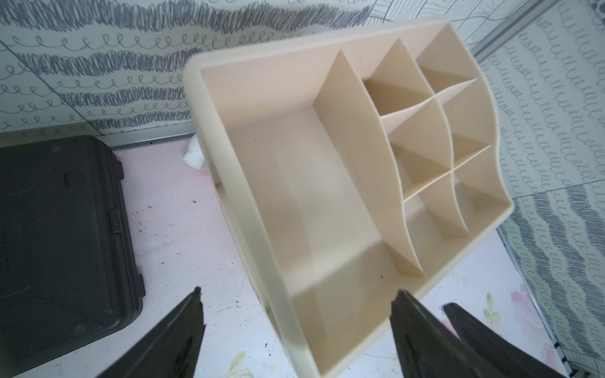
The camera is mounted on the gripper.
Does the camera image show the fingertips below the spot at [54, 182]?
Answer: Yes.
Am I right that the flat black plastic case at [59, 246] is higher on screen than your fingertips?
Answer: Yes.
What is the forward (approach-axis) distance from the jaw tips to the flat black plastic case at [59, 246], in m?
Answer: Close to 0.118 meters.
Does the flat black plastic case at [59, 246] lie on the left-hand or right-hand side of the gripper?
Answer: From what I can see, left.
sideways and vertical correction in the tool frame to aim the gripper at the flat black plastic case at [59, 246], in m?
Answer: Shift 0.264 meters left and 0.075 meters down.
